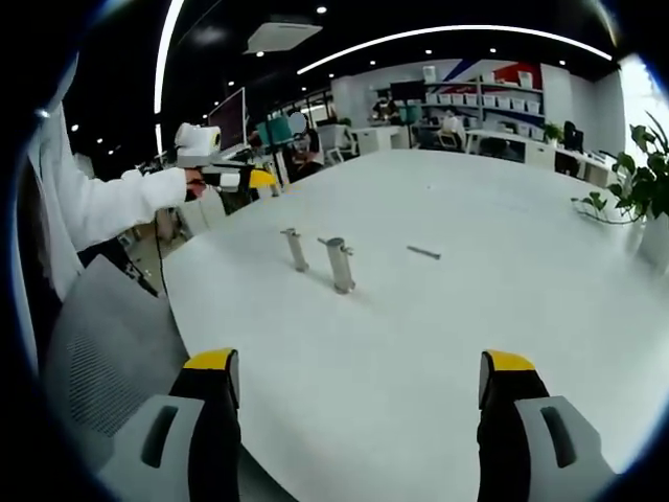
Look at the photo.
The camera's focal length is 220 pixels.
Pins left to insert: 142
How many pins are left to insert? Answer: There are 142 pins left to insert.
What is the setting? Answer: It is an office-like room with desks and shelves.
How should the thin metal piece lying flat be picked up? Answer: Pinch it gently across its narrow width.
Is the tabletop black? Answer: No, the tabletop is white.
Report the depth value at the spot at (227,234). In cm, please. Answer: 48.1
closer one? the spot at (441,402) / the spot located at (423,252) Answer: spot at (441,402)
Which is at a greater distance from the camera, the spot at (370,268) or the spot at (413,177)? Answer: spot at (413,177)
